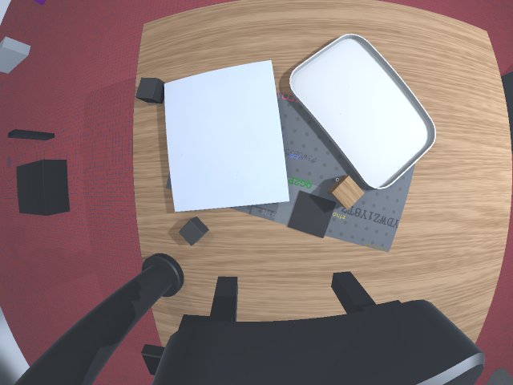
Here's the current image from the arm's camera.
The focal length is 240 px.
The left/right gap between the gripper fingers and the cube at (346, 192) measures 12.5 cm to the right.
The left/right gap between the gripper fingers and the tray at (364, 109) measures 17.3 cm to the right.
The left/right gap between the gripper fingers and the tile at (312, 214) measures 8.3 cm to the right.
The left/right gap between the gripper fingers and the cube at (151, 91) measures 19.4 cm to the left.
